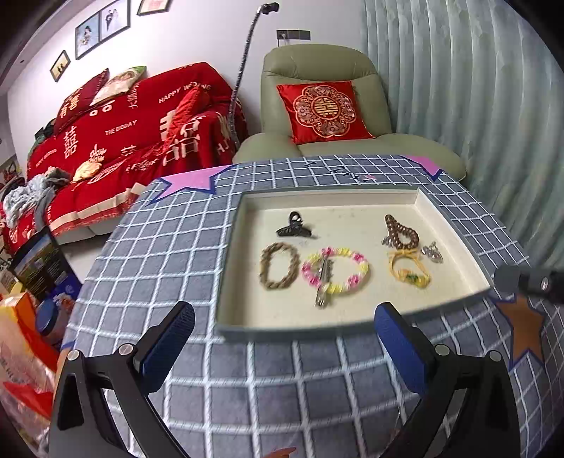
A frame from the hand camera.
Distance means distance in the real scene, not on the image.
dist the spot at pixel (149,294) to the spot at pixel (312,253)?
Answer: 20.4 cm.
Range to the spot at pixel (369,93)?
Answer: 99.1 cm.
How far is it from the spot at pixel (244,312) over to the spot at pixel (163,358)?
Answer: 13.1 cm.
Determine whether the spot at pixel (312,253) is positioned farther from the camera than the spot at pixel (244,312). Write 1 for yes and 0 for no.
Answer: 1
The spot at pixel (163,358) vs the spot at pixel (149,294): is the first one nearer the camera? Write 1 for yes and 0 for no.
Answer: 1
